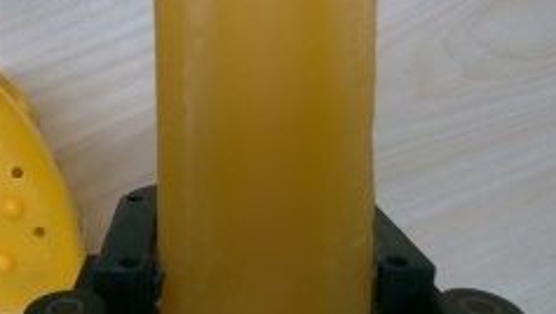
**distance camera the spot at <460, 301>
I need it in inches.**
3.0 inches

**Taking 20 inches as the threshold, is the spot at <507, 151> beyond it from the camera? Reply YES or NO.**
NO

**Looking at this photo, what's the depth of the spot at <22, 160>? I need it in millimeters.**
172 millimeters

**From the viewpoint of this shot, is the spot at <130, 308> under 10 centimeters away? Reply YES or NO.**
YES

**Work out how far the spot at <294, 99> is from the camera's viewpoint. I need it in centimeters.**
6.9 centimeters

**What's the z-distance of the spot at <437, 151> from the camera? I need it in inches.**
9.3 inches

